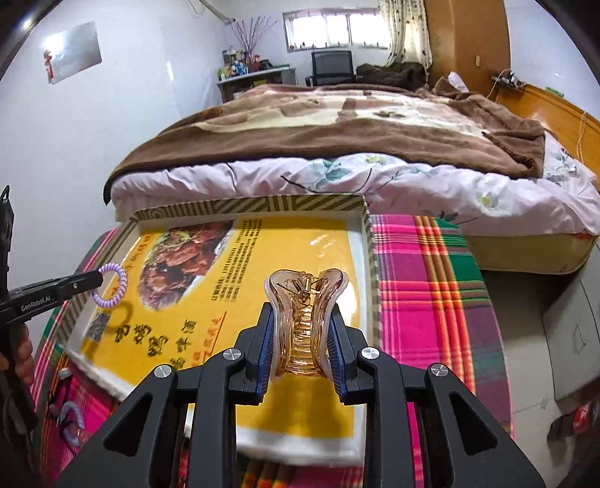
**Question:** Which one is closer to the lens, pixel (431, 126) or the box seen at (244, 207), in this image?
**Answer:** The box seen at (244, 207).

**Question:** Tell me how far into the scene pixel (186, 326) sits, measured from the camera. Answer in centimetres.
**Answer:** ~18.0 centimetres.

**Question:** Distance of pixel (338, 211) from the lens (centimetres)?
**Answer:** ~24.3 centimetres.

